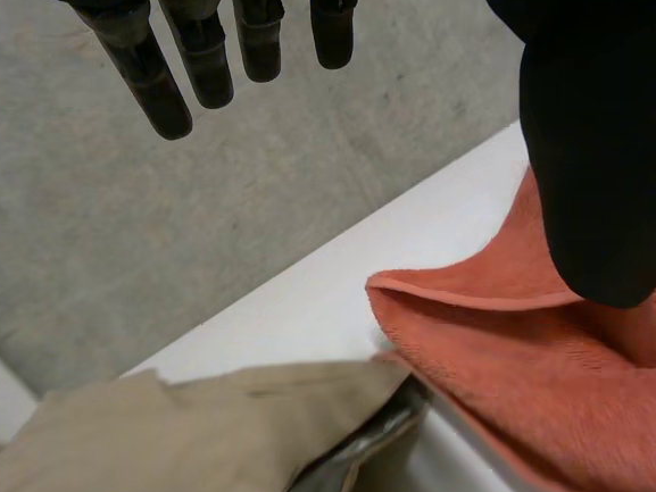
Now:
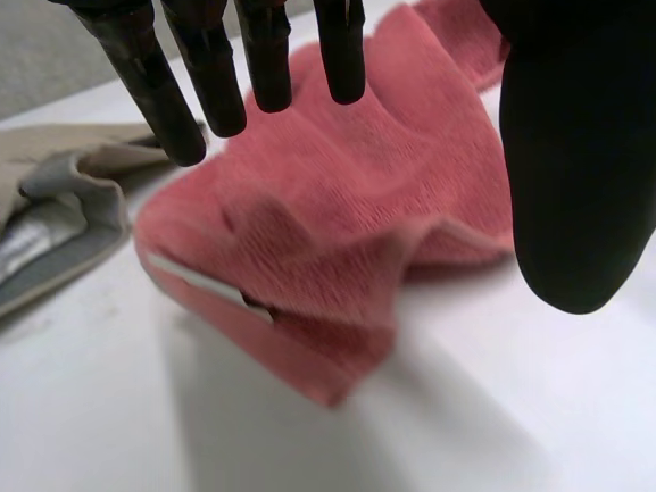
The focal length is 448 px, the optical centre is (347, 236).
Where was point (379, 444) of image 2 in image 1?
out of view
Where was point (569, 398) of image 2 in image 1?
out of view
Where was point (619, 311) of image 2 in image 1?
out of view
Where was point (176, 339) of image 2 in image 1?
out of view
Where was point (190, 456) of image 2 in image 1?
out of view
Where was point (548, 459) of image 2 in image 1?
out of view
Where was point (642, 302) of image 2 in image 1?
out of view
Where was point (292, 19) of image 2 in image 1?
[434, 177]
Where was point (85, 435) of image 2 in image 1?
out of view
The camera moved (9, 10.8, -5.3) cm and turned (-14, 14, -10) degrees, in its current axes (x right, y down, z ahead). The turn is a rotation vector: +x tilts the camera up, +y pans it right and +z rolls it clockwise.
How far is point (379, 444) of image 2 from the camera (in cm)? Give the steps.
In image 1: out of view, so can't triangulate
Depth by eye ≈ 17.8 cm
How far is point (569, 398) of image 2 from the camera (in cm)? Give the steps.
In image 1: out of view, so can't triangulate
Depth by eye ≈ 18.2 cm
